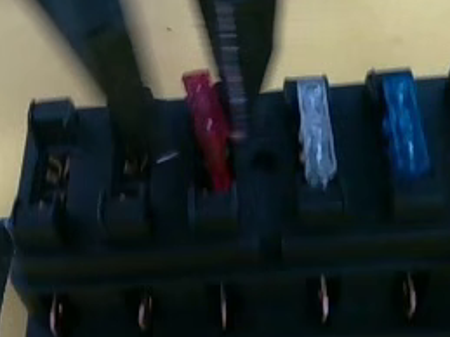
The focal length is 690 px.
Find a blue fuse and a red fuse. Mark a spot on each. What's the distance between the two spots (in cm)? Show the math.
Blue fuse: at (402, 125), depth ≈ 11.5 cm
Red fuse: at (209, 122), depth ≈ 11.4 cm
Offset across the image ≈ 3.2 cm
Depth offset = 11.5 − 11.4 = 0.1 cm
Distance = √(offset across the image² + depth offset²) = √(3.2² + 0.1²) = 3.2 cm
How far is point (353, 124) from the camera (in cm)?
12.2
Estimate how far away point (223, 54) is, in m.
0.102
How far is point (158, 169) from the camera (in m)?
0.119
